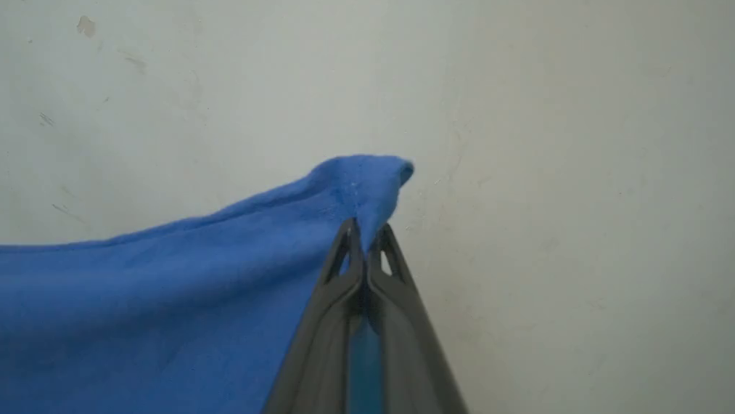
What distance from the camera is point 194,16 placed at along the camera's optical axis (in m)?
0.306

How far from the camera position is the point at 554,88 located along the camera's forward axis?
315 millimetres

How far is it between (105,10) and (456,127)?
340 mm

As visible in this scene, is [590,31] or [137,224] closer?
[590,31]

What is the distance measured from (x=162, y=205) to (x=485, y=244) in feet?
1.093

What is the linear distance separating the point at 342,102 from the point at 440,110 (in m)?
0.091

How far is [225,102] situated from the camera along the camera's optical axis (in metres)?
0.328

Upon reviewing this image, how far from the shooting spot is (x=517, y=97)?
0.319 metres

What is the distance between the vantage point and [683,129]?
12.65 inches

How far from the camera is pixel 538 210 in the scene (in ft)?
1.174

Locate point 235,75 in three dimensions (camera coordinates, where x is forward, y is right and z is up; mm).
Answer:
(321, -122, 121)

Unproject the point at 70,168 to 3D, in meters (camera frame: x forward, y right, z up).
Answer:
(0.345, -0.295, 0.038)

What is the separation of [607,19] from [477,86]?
0.401 feet

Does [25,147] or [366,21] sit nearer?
[366,21]

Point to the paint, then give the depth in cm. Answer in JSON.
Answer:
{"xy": [85, 25], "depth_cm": 31.2}

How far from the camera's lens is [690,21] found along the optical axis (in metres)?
0.285

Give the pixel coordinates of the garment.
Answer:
(122, 316)

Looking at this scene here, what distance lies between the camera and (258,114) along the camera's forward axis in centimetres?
33.1
